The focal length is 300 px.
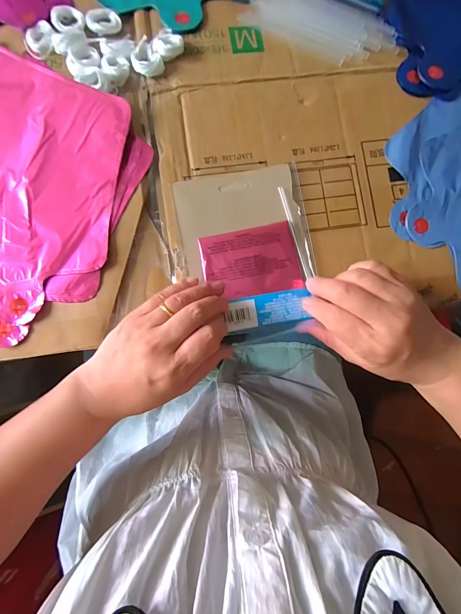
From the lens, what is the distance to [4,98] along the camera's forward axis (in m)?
0.282

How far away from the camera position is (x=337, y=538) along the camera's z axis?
0.624 ft

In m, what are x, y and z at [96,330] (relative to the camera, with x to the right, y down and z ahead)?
(-0.120, 0.021, 0.265)

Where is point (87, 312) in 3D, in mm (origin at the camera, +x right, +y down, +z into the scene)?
(-129, 5, 265)

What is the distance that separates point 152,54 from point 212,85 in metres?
0.064

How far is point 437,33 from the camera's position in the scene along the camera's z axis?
0.316 metres

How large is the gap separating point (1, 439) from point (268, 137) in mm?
345

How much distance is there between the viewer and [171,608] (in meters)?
0.157

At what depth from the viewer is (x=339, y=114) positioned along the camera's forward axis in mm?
301

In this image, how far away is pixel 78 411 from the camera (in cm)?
22.2

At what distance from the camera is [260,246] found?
275 millimetres

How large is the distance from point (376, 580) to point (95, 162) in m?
0.376

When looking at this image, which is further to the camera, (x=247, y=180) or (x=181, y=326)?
(x=247, y=180)

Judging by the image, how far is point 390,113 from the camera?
1.003ft

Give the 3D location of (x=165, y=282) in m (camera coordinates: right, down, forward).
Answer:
(-0.061, -0.024, 0.280)

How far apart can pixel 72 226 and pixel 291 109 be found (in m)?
0.244

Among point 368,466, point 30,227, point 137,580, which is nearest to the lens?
point 137,580

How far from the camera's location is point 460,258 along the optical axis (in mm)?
292

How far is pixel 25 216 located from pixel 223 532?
1.021 feet

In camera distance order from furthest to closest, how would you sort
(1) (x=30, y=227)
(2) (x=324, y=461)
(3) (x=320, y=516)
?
(2) (x=324, y=461) > (1) (x=30, y=227) > (3) (x=320, y=516)

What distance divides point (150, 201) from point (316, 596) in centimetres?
31.4

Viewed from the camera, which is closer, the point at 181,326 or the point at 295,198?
the point at 181,326
